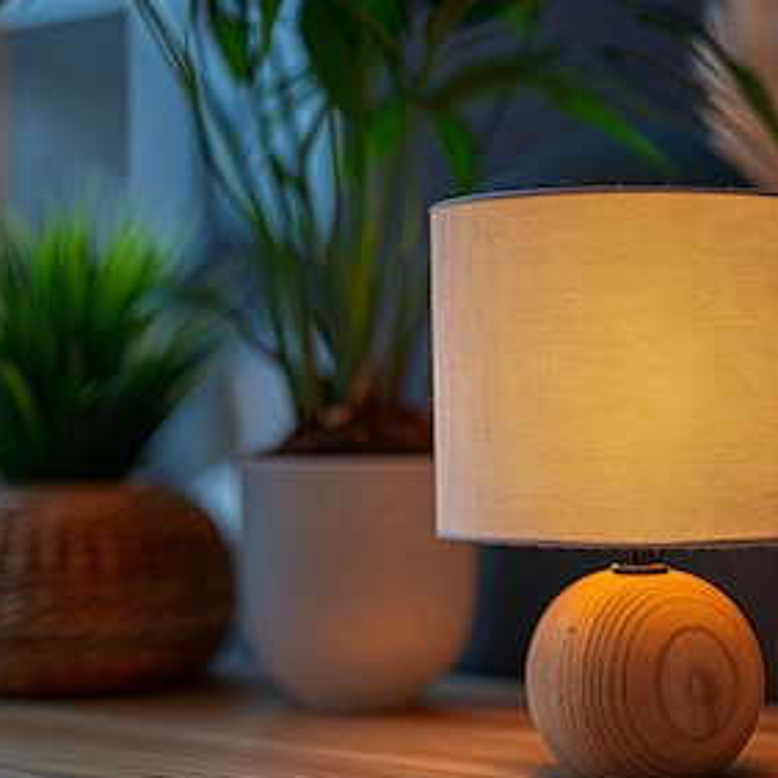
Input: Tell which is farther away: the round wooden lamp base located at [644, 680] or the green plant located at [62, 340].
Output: the green plant
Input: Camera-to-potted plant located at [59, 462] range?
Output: 5.6 feet
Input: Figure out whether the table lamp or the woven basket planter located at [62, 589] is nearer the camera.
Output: the table lamp
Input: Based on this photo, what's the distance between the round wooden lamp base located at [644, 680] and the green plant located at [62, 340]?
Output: 1.6 feet
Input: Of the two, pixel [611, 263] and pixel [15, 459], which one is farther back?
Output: pixel [15, 459]
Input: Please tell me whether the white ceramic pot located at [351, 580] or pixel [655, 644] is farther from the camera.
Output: the white ceramic pot located at [351, 580]
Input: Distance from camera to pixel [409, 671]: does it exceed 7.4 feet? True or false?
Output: false
